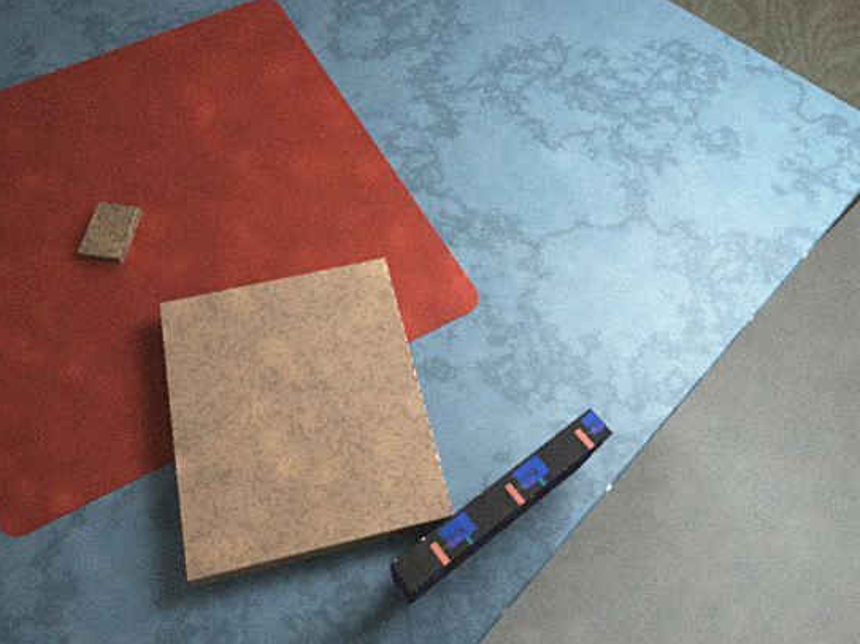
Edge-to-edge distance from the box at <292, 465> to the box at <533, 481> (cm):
0.6 centimeters
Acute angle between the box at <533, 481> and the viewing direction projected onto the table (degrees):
49°
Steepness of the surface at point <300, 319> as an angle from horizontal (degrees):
0°
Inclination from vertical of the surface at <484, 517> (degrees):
90°
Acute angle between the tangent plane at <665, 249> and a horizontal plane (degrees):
0°
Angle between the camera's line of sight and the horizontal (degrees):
62°
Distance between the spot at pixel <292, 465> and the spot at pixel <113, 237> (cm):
24.9 centimeters
